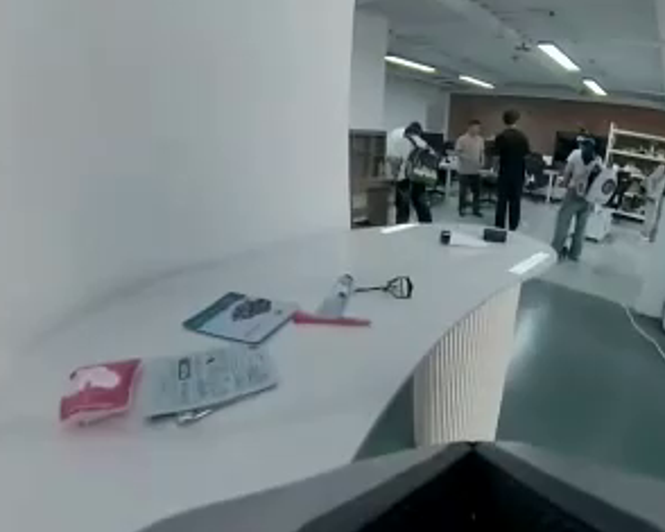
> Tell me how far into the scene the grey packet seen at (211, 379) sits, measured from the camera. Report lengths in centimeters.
41.0 centimeters
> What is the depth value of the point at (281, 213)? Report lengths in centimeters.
85.8 centimeters
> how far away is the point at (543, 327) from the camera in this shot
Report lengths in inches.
64.1 inches
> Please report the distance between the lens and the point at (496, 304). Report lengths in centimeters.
74.8 centimeters
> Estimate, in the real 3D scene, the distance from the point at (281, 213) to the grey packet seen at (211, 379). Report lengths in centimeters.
51.3 centimeters
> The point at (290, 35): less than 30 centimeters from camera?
no
